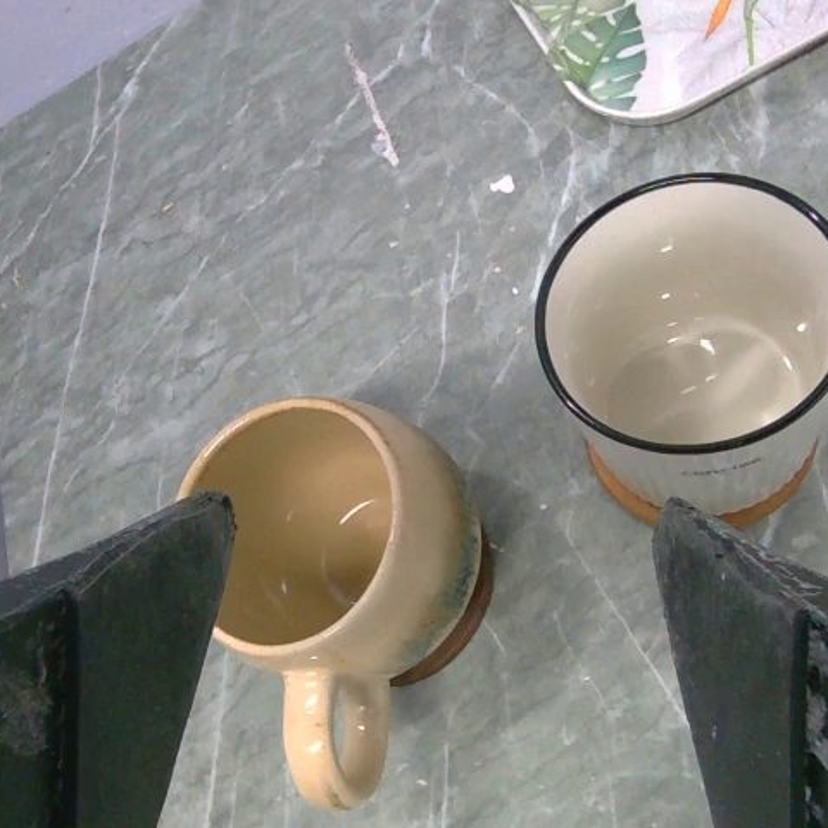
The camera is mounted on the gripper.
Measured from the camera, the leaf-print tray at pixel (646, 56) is 0.368 m away.
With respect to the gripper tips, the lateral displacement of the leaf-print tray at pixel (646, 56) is 0.091 m right.
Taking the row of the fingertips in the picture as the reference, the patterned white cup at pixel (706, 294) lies above it.
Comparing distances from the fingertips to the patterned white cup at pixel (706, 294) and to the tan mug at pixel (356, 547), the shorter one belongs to the patterned white cup.
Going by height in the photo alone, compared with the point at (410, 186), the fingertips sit lower.
